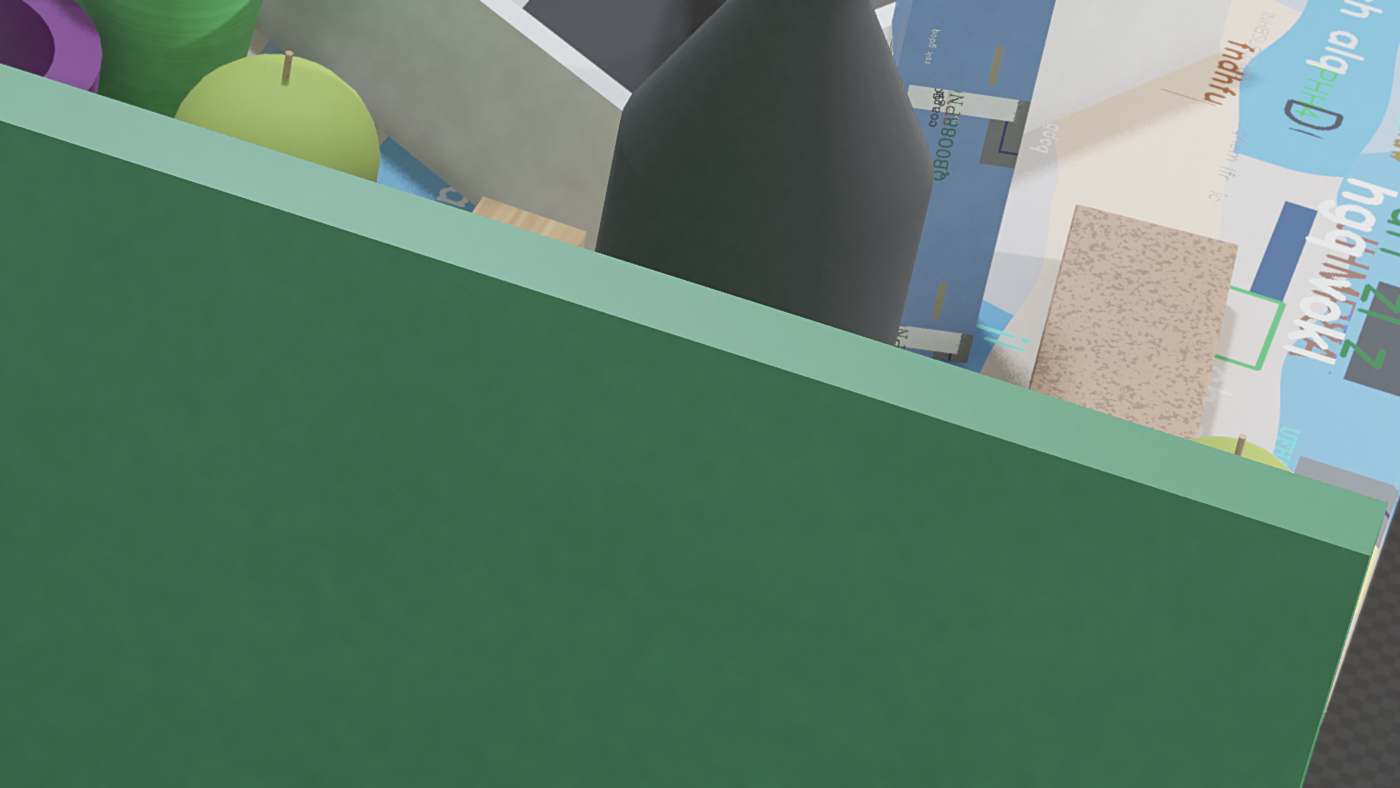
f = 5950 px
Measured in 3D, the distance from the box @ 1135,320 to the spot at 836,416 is 2 feet.
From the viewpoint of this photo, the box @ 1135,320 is 6 feet away.
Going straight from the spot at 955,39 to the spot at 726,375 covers 2 feet.
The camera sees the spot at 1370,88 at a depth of 7 feet.
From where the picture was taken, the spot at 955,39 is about 6 feet away.
